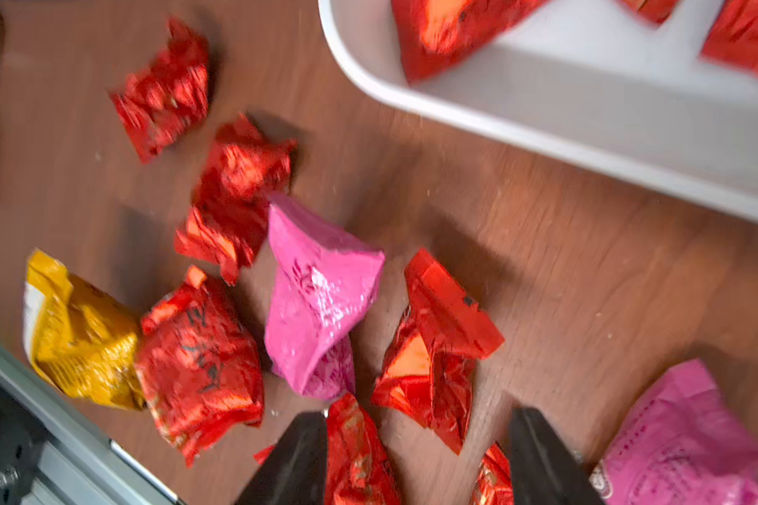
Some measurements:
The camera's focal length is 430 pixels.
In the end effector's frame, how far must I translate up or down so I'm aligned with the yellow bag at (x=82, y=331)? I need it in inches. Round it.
down 3
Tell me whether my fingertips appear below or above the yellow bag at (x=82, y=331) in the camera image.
below
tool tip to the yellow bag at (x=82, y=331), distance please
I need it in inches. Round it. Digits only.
9
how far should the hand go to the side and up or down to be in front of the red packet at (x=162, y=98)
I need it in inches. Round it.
left 6 / up 1
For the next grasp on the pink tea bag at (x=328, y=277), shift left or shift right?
left
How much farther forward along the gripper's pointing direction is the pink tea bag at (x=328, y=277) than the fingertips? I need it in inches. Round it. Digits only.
3
